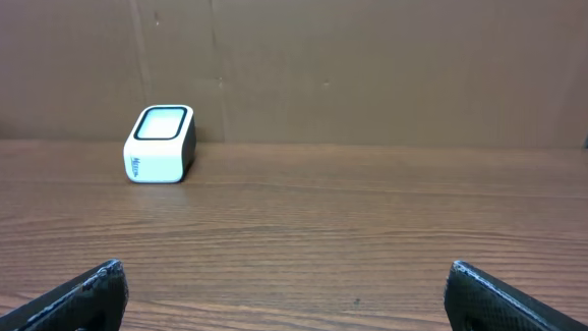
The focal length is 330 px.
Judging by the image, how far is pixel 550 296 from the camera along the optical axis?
0.314 metres

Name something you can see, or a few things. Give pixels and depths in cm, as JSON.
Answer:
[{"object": "plain brown backdrop", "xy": [369, 58], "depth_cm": 56.7}]

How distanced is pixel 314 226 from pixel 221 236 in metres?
0.114

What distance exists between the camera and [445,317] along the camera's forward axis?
0.964 feet

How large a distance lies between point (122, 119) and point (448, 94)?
620 mm

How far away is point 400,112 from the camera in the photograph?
605mm

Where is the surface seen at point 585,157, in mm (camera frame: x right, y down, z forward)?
(500, -14, 577)

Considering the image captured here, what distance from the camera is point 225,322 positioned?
0.289 m

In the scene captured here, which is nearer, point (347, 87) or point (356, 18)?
point (356, 18)

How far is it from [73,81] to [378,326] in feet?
2.208

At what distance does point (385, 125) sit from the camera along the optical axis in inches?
24.35

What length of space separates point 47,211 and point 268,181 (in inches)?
12.16

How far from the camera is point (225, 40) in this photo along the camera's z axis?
1.865 ft

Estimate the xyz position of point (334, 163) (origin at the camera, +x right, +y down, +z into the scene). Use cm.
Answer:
(6.7, -0.4, 56.0)

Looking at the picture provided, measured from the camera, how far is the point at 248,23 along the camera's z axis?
55.4 cm

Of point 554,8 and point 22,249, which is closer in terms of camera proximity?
point 22,249

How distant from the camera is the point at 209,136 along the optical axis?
0.652 metres

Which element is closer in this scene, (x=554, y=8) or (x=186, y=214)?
(x=186, y=214)
